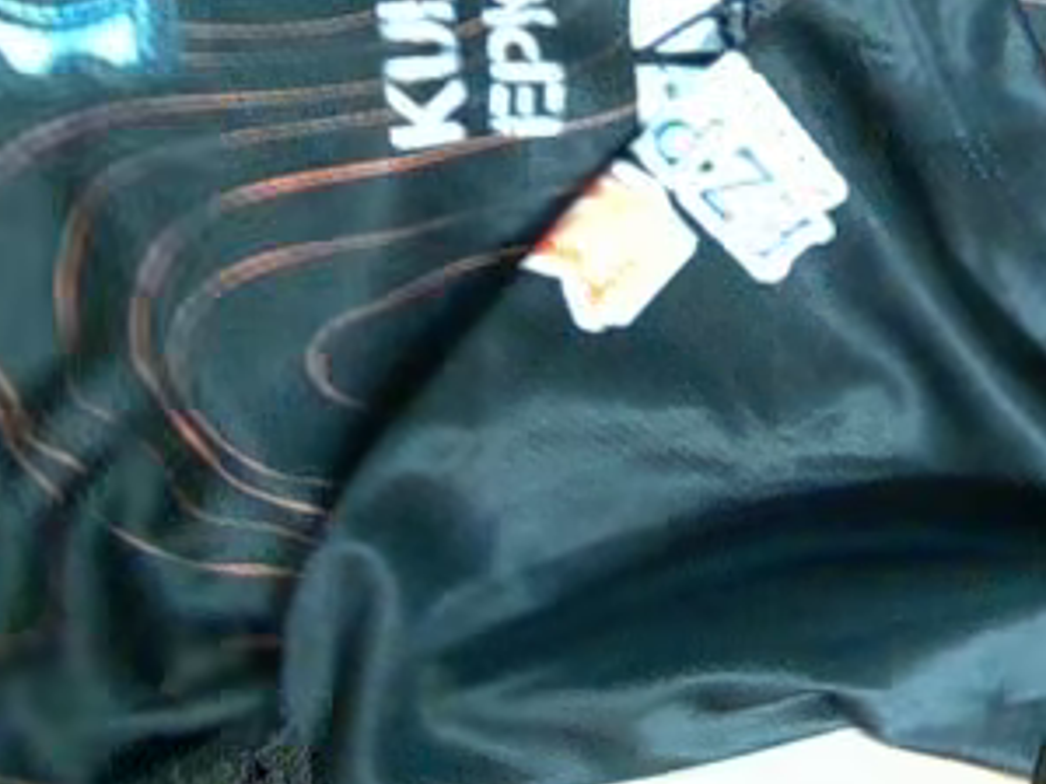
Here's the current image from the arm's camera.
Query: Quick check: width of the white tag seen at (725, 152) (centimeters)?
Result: 2.4
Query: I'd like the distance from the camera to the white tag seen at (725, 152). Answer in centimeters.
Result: 20.2
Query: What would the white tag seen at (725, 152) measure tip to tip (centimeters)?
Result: 3.7
